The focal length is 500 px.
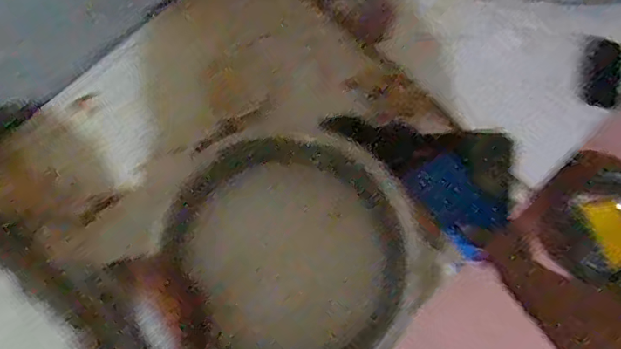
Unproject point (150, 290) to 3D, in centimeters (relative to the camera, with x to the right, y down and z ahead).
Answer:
(-21.8, 15.7, 66.8)

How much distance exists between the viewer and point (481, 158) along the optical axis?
754 millimetres

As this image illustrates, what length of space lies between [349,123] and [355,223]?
15.2 cm

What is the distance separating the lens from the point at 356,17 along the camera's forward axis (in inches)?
30.39

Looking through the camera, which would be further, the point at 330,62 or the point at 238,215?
the point at 330,62

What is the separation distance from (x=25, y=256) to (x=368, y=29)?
58.7 centimetres

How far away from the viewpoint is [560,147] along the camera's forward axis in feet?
2.720

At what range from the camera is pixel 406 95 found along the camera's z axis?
773 mm

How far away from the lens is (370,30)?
0.772 metres

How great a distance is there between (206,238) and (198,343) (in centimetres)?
14.4

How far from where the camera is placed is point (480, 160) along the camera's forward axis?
2.469ft

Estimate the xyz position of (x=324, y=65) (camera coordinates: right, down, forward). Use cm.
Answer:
(2.0, -16.2, 76.2)

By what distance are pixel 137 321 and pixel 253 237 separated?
0.193 metres

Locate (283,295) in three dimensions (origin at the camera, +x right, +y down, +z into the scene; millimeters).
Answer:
(-37, 169, 698)

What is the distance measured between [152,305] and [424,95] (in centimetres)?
49.9

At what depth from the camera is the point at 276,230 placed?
69.1 cm

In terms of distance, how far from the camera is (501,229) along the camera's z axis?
72.8cm

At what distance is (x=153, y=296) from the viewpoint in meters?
0.669

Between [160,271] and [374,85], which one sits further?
[374,85]

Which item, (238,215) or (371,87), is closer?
(238,215)

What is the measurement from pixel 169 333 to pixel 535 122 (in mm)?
649
